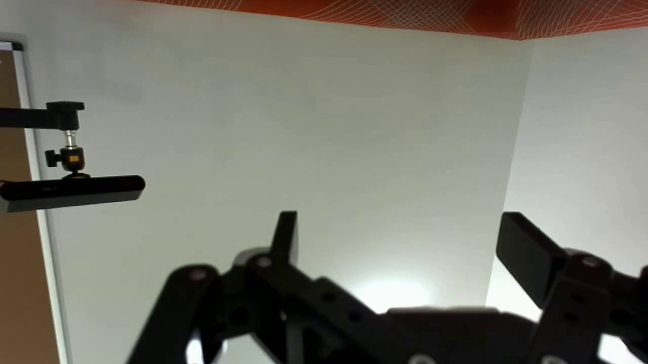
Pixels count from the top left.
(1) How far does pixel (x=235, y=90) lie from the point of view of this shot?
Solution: 44.0 inches
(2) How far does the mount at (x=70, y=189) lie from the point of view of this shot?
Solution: 20.3 inches
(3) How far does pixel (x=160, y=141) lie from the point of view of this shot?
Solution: 43.5 inches
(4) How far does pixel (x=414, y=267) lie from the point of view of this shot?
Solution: 58.8 inches
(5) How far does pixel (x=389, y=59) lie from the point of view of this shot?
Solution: 47.7 inches
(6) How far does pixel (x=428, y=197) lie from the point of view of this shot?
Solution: 55.1 inches
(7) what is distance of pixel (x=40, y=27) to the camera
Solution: 37.2 inches
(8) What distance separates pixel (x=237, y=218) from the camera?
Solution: 48.9 inches
